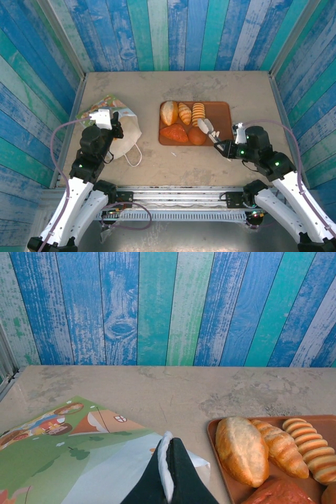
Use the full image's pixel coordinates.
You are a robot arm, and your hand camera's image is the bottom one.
the spot at (x=262, y=273) depth estimate	562 millimeters
the spot at (x=262, y=273) to the spot at (x=118, y=326) straight line	429 millimeters
larger camera distance the spot at (x=322, y=324) or the spot at (x=118, y=326)	the spot at (x=322, y=324)
farthest of the spot at (x=236, y=469) and the spot at (x=236, y=330)	the spot at (x=236, y=330)
direct distance the spot at (x=236, y=469)–the spot at (x=220, y=302)	447 millimeters
camera-to-spot at (x=220, y=302) distance	593 millimeters
range to the spot at (x=227, y=333)	653 millimeters
point-to-point distance the spot at (x=236, y=330)–the spot at (x=322, y=324)	310 millimeters
